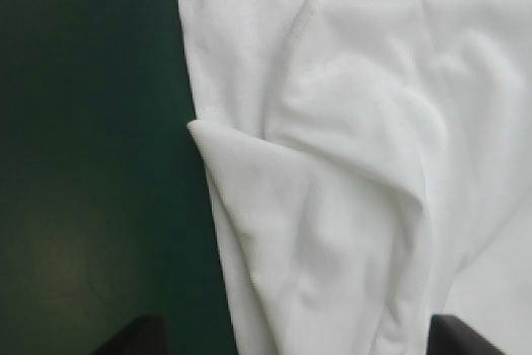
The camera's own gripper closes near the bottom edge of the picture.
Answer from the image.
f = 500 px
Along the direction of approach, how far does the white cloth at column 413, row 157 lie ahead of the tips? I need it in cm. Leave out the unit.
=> 15.0
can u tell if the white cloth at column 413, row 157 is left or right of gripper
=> right
